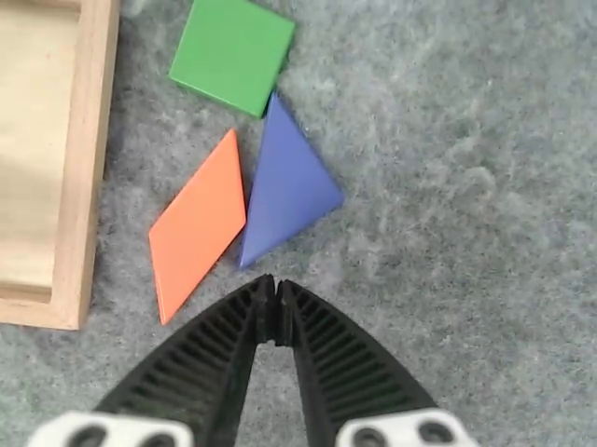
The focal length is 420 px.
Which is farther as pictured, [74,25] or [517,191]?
[517,191]

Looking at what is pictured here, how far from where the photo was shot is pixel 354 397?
0.09 m

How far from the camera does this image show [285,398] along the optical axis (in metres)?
0.17

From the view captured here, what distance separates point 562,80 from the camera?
171 mm

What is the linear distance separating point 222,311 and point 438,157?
0.11 meters

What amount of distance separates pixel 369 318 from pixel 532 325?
70mm

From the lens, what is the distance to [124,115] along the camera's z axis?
15.9 centimetres

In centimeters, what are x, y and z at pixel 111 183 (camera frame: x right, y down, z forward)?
(-6.9, -1.3, 16.0)

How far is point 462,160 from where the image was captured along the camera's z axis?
0.17 meters

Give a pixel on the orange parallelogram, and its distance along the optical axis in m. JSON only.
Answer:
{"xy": [198, 228], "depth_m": 0.157}

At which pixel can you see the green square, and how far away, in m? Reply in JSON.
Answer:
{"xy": [234, 43], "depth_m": 0.153}

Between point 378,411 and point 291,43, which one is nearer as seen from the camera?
point 378,411

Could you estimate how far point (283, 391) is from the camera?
0.17m

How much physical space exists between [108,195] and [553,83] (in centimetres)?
18.0

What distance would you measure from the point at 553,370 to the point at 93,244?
0.20 m

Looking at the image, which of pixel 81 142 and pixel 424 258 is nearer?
pixel 81 142

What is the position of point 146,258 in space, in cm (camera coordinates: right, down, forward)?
(-5.7, 1.5, 16.4)

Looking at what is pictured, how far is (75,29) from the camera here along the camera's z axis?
0.15 meters

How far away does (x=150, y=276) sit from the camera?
165 mm
